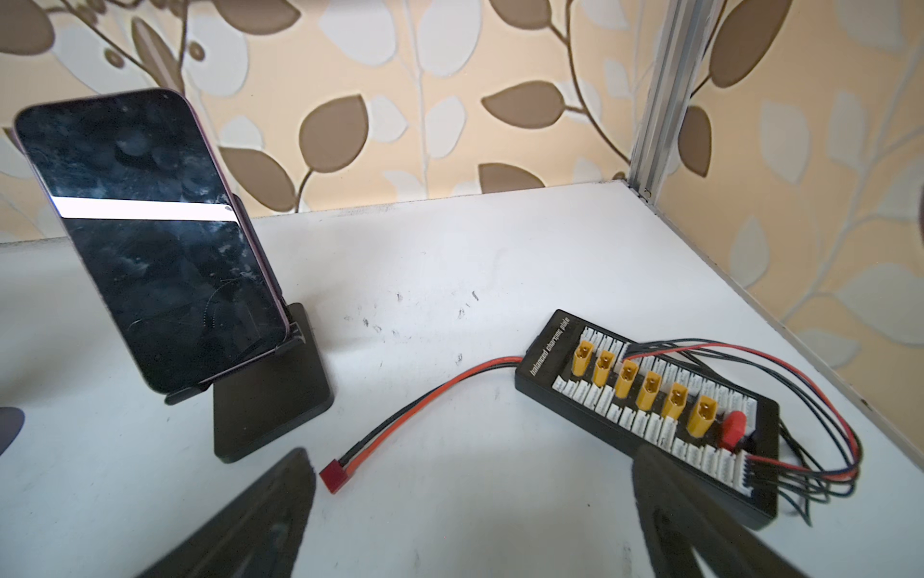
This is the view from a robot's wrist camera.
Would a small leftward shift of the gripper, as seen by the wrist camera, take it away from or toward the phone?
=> toward
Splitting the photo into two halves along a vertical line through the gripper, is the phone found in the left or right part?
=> left
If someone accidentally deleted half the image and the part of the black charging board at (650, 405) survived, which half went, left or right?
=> left
